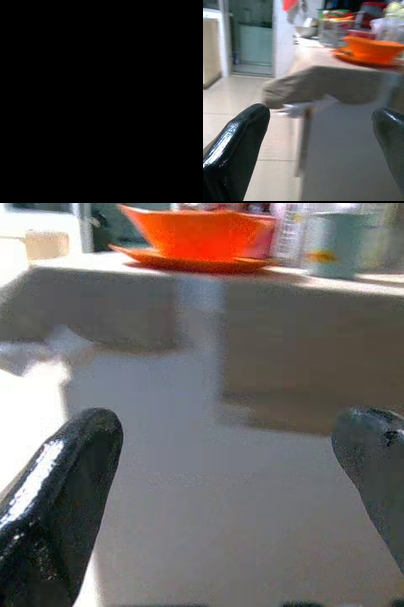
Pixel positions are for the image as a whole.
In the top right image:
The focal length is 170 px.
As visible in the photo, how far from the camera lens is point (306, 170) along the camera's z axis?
0.561m

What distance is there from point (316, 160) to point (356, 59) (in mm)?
331

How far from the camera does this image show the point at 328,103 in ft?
1.397

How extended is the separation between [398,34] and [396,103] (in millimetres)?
416

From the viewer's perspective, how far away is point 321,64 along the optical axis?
0.398 m

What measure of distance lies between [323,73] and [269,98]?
0.134 metres

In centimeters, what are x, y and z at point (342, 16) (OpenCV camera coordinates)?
(17.9, -38.9, 77.7)

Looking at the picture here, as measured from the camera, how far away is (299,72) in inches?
15.35

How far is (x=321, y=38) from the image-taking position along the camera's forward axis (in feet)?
2.538

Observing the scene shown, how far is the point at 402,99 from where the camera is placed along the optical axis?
0.444 meters

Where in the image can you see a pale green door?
[251,38]

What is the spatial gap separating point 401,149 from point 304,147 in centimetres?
46.4

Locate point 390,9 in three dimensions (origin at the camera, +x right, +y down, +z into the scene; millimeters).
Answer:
(386, -403, 735)

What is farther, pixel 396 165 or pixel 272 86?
pixel 272 86

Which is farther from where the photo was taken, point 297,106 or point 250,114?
point 297,106

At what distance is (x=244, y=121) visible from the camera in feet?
0.242

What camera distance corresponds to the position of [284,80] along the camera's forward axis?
394mm

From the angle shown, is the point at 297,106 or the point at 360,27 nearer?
the point at 297,106
